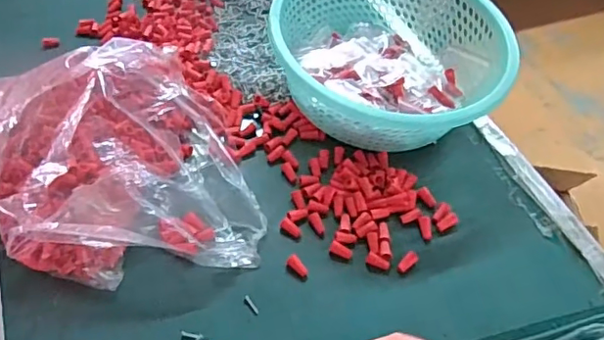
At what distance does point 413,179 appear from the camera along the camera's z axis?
63.9 centimetres

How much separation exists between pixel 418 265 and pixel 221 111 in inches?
11.05

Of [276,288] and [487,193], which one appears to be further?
[487,193]

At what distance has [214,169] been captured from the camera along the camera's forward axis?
0.61m

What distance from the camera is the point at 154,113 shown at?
62.1cm

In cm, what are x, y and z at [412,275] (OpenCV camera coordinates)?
(10.8, 10.4, 58.0)

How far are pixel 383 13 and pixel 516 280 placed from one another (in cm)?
37.9

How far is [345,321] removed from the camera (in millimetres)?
545

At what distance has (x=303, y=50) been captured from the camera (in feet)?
2.31

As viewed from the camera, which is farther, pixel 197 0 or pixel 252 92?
pixel 197 0

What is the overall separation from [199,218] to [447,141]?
314 mm

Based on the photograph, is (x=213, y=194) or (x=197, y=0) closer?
(x=213, y=194)

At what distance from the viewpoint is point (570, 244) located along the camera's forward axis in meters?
0.62

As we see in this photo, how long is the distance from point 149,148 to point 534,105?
153.9 cm

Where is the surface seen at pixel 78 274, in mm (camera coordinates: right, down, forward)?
(-224, 106, 534)

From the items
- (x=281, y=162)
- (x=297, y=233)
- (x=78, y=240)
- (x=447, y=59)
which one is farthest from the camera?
(x=447, y=59)

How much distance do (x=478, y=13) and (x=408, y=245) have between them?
29.8cm

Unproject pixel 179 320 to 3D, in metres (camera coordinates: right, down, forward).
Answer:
(-0.118, 0.144, 0.527)

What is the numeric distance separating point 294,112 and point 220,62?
127mm

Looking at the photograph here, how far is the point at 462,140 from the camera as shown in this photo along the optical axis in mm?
689

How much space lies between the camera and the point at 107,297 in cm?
53.1

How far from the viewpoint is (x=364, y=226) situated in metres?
0.60

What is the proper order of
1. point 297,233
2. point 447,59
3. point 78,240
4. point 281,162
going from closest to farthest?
point 78,240 → point 297,233 → point 281,162 → point 447,59
